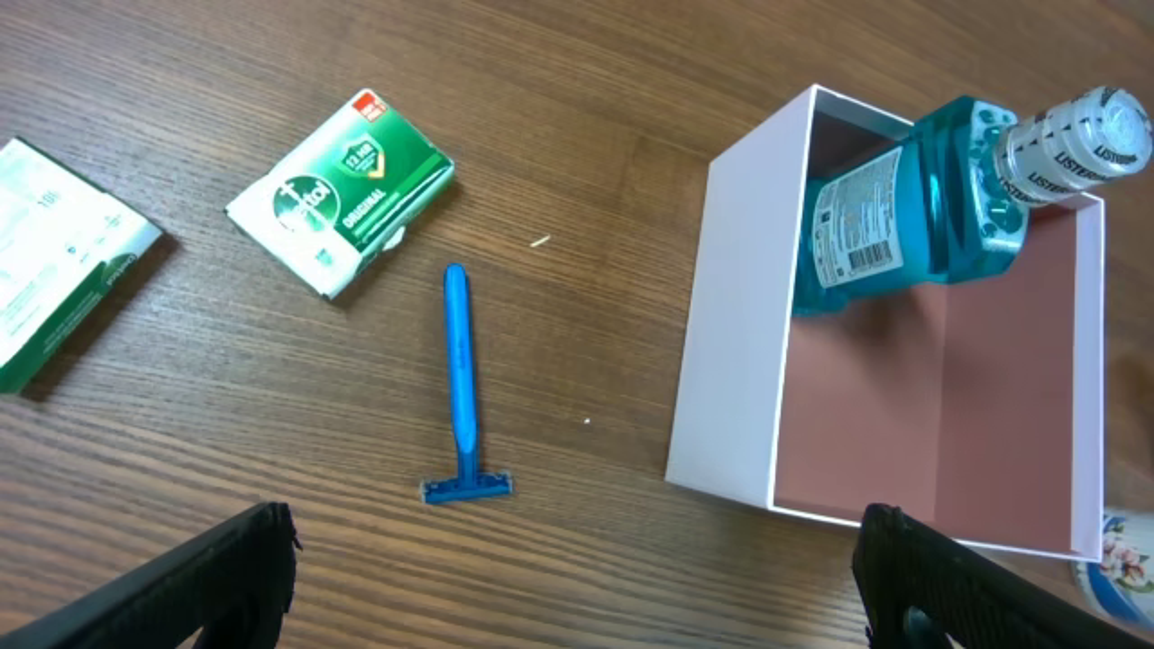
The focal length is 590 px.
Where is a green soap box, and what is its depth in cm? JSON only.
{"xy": [334, 201], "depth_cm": 25.8}
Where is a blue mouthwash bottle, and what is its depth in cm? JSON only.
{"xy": [915, 219], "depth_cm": 25.7}
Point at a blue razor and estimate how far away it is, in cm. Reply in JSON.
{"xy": [475, 485], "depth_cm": 27.7}
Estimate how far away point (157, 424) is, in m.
0.250
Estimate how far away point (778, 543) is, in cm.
33.0
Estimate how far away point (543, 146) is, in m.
0.322
